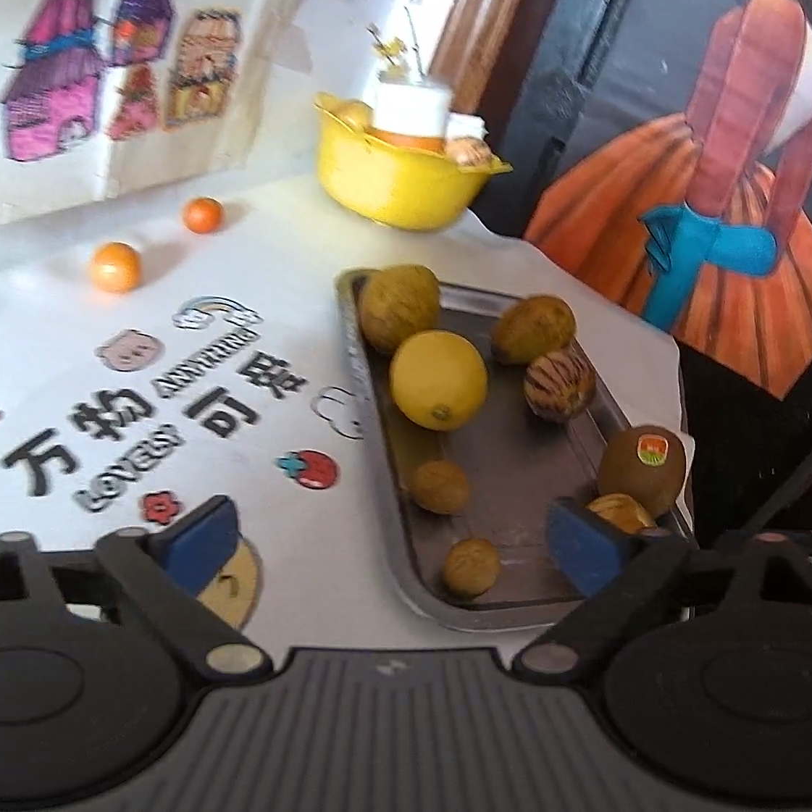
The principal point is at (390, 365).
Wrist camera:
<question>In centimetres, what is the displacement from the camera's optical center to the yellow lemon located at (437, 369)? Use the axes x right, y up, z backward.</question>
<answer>(2.6, 0.1, -29.7)</answer>
